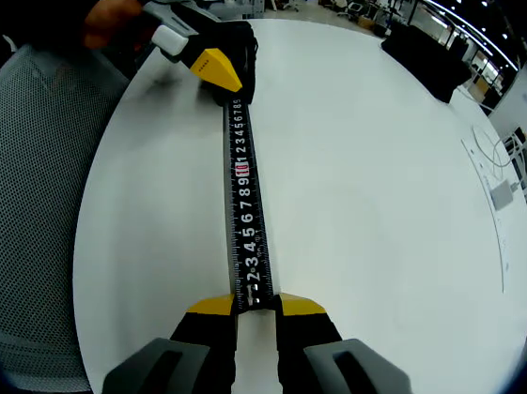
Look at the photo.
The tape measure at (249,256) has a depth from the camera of 5 in.
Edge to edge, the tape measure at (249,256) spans 1 in.
